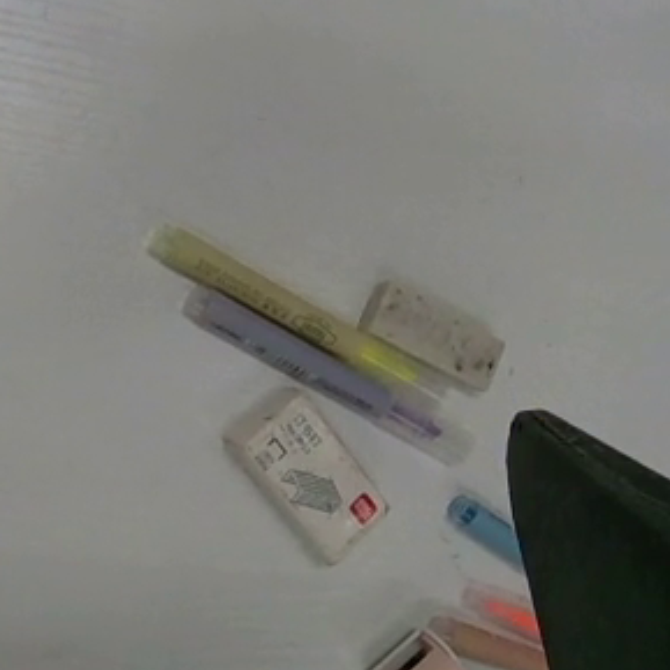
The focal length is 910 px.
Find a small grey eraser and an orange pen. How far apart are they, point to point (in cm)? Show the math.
Small grey eraser: pixel (430, 335), depth ≈ 32.4 cm
Orange pen: pixel (504, 622), depth ≈ 34.3 cm
Gap across the image ≈ 11.4 cm
Depth gap = 34.3 - 32.4 = 1.9 cm
Distance = √(gap across the image² + depth gap²) = √(11.4² + 1.9²) = 11.6 cm
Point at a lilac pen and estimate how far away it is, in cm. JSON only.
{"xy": [330, 381], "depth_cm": 31.2}
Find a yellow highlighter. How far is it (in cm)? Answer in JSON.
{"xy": [267, 302], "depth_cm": 30.4}
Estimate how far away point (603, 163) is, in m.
0.365
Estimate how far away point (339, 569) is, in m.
0.322
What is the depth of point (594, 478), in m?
0.111
